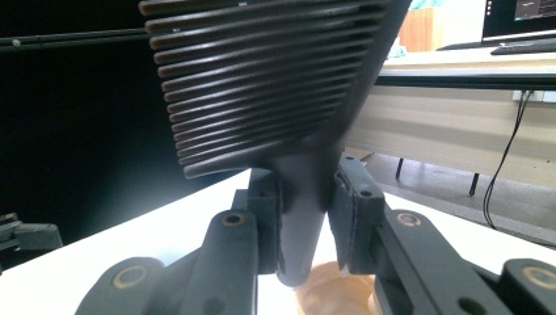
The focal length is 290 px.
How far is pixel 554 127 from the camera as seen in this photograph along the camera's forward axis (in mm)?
1047

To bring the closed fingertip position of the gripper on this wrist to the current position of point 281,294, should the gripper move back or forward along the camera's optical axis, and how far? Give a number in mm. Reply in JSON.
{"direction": "forward", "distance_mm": 189}

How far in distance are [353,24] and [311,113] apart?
23 mm

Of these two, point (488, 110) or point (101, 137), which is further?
point (488, 110)

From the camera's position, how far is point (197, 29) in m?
0.06

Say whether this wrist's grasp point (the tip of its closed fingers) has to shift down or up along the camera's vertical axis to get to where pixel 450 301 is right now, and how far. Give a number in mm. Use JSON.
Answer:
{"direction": "down", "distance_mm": 18}

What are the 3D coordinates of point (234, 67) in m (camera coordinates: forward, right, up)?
(0.065, -0.010, 0.020)

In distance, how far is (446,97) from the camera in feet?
4.22

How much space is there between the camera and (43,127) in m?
0.94

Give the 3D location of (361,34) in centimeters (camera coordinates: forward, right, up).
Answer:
(6.2, 1.8, 2.7)

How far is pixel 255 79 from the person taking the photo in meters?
0.07

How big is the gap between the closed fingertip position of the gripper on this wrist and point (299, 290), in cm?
13.6

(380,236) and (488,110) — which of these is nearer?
(380,236)

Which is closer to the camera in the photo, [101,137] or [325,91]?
[325,91]

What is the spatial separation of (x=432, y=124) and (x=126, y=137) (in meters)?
1.36

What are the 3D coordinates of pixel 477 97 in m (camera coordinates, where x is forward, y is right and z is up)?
(1.194, 0.847, 0.249)

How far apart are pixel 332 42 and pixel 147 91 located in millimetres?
1207

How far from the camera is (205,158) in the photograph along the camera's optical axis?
78 millimetres

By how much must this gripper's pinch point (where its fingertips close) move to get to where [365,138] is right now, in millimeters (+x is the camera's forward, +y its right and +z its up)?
(1589, 515, 116)

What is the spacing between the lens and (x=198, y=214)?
477mm

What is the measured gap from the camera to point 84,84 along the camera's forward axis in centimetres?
100.3

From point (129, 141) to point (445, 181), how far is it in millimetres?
1681

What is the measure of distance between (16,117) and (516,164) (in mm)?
1843

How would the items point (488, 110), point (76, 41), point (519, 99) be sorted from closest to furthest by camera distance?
point (76, 41) → point (519, 99) → point (488, 110)

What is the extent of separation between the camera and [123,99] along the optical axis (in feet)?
3.54

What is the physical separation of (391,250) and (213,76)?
5.8 cm

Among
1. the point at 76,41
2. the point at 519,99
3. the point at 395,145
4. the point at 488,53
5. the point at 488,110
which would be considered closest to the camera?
the point at 76,41
